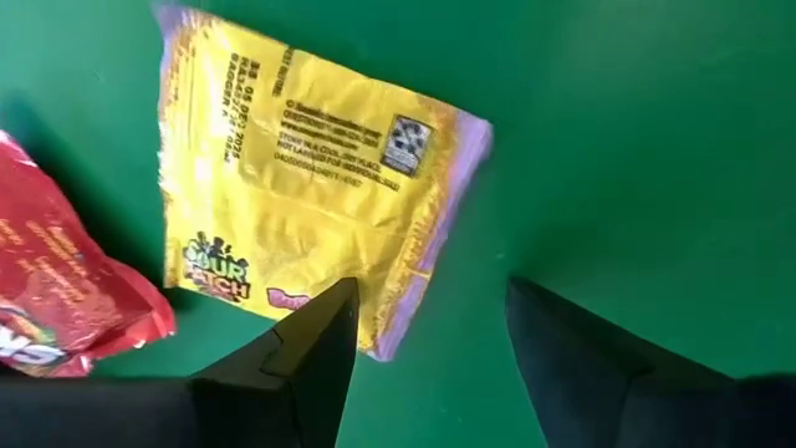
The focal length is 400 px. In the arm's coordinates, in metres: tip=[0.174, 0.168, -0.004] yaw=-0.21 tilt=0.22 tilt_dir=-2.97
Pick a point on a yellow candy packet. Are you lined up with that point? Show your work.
Yellow candy packet: at (319, 161)
Where the gripper would land: (439, 288)
Offset right in the image: about -0.030 m
Offset up in the image: about 0.038 m
Image right, in the arm's axes = (cos(yaw), sin(yaw)) = (cos(-0.21), sin(-0.21)) = (0.978, -0.208)
Image up, in the arm's axes = (-sin(yaw), cos(yaw)) = (0.208, 0.978)
Move = offset right * image right + offset up * image up = -0.030 * (0.978, -0.208) + 0.038 * (0.208, 0.978) = (-0.021, 0.043) m
New position = tip + move = (0.174, 0.168) + (-0.021, 0.043) = (0.153, 0.211) m
Length of the move = sqrt((-0.021)^2 + 0.043^2) = 0.048 m
Lined up (within 0.02 m)? 0.048 >= 0.02, so no
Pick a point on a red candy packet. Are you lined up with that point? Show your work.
Red candy packet: at (83, 310)
Where the gripper would land: (439, 288)
Offset right in the image: about -0.108 m
Offset up in the image: about -0.012 m
Image right, in the arm's axes = (cos(yaw), sin(yaw)) = (cos(-0.21), sin(-0.21)) = (0.978, -0.208)
Image up, in the arm's axes = (-sin(yaw), cos(yaw)) = (0.208, 0.978)
Move = offset right * image right + offset up * image up = -0.108 * (0.978, -0.208) + (-0.012) * (0.208, 0.978) = (-0.108, 0.011) m
New position = tip + move = (0.174, 0.168) + (-0.108, 0.011) = (0.066, 0.179) m
Length of the move = sqrt((-0.108)^2 + 0.011^2) = 0.109 m
Lined up (within 0.02 m)? 0.109 >= 0.02, so no
